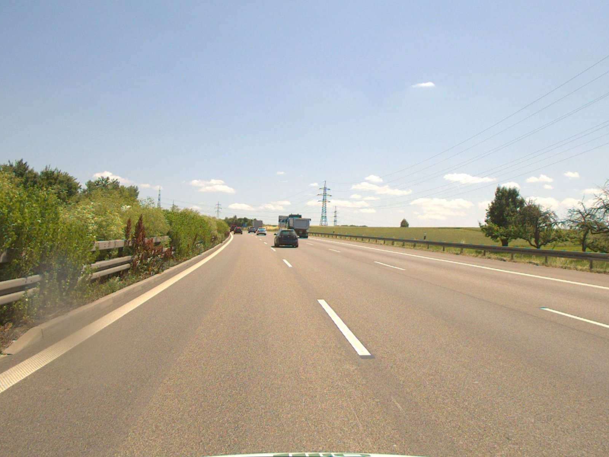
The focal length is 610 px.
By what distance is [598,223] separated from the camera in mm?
58444

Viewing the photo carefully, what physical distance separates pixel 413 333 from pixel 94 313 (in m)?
5.56

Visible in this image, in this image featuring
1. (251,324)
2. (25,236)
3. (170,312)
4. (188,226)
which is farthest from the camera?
(188,226)

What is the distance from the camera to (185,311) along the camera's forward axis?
439 inches

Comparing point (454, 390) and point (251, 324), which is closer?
point (454, 390)

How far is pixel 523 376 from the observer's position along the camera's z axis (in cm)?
651

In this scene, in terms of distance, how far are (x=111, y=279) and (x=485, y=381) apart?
10588 millimetres

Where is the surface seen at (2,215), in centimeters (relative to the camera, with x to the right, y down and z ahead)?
(-427, -17, 858)

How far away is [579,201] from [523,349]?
56919 mm

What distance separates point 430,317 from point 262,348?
3.97 metres

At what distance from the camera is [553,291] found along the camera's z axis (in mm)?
15608

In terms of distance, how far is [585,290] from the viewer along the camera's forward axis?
16.1 m

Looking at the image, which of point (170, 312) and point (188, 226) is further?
point (188, 226)

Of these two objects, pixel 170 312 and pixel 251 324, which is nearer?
pixel 251 324

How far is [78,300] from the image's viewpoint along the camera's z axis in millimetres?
10812

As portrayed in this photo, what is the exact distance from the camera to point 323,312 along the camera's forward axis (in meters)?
11.3

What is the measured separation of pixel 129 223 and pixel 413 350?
1304cm

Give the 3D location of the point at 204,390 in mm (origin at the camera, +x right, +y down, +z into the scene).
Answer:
(-948, 1460, 5804)

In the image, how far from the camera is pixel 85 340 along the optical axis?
8320 millimetres

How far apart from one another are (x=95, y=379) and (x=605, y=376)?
208 inches

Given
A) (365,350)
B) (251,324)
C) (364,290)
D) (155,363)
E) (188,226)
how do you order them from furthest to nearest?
(188,226) → (364,290) → (251,324) → (365,350) → (155,363)

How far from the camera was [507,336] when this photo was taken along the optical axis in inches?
346

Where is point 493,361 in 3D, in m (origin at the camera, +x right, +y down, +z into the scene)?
(2.19, 1.47, 7.20)
